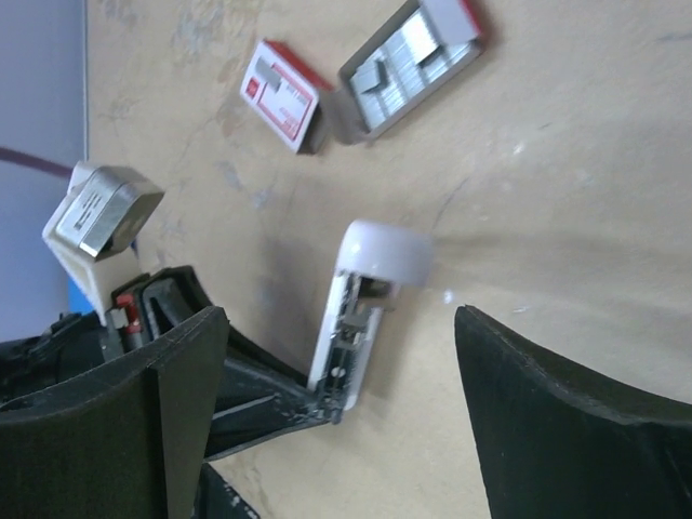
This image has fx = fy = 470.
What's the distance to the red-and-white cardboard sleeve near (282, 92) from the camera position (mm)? 273 mm
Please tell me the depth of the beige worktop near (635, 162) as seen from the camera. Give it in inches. 6.7 in
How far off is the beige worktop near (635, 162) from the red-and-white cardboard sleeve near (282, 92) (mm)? 186 mm
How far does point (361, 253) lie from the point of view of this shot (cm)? 18.6 cm
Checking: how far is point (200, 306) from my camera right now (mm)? 271 mm
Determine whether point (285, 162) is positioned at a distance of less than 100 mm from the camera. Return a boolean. false
